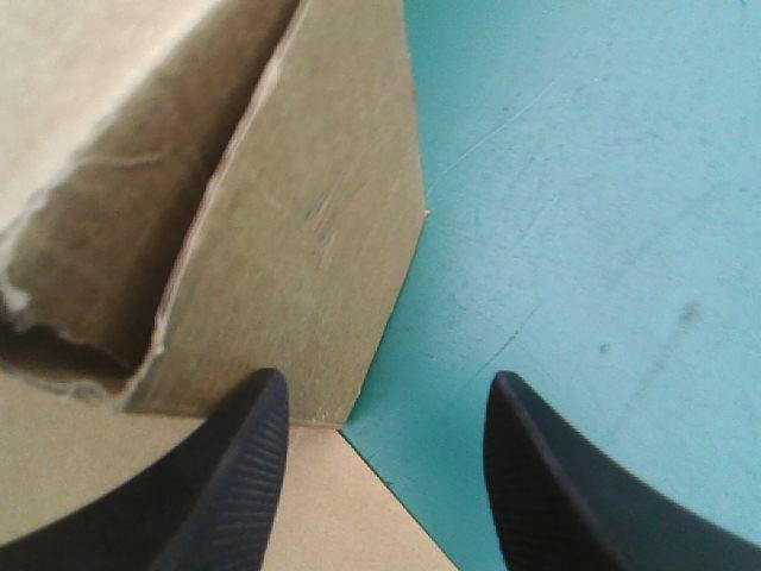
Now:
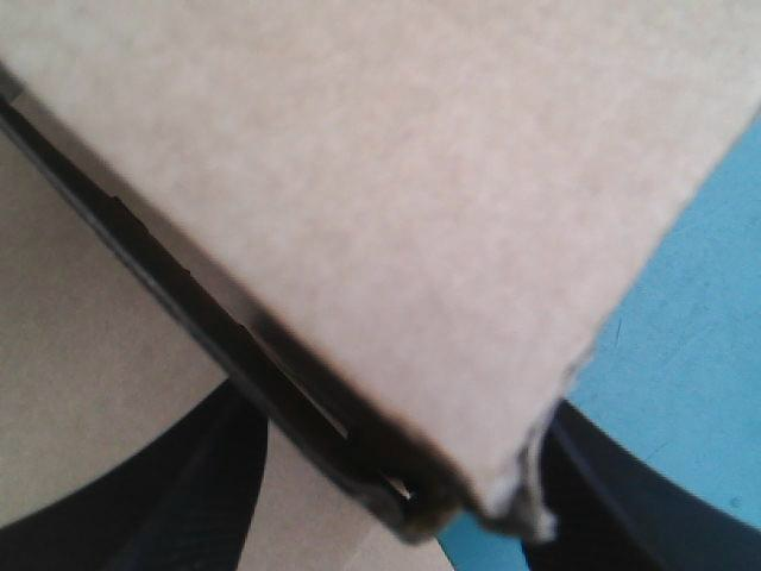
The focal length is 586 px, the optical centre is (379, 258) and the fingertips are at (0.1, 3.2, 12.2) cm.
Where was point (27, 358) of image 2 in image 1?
out of view
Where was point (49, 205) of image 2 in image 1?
out of view
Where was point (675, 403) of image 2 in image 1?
[538, 272]
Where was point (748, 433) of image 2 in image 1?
[606, 282]
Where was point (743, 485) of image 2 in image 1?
[610, 332]
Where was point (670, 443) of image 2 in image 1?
[538, 308]
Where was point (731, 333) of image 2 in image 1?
[577, 197]
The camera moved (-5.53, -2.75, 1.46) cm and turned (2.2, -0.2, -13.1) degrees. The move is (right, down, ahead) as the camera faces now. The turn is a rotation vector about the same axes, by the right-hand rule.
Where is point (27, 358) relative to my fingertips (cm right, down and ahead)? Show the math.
Same point in image 1: out of view, so can't triangulate
Depth by eye ≈ 26.6 cm
Right of the camera ≈ -15.7 cm
Down from the camera ≈ 4.5 cm
Offset = (right, down, depth) - fingertips = (-15.7, 4.5, 26.6) - (0.1, 3.2, 12.2) = (-15.8, 1.3, 14.4) cm
Between the fingers? no
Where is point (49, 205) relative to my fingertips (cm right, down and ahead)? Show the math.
Same point in image 1: out of view, so can't triangulate
Depth by eye ≈ 28.4 cm
Right of the camera ≈ -15.8 cm
Down from the camera ≈ -2.5 cm
Offset = (right, down, depth) - fingertips = (-15.8, -2.5, 28.4) - (0.1, 3.2, 12.2) = (-15.9, -5.7, 16.2) cm
Between the fingers? no
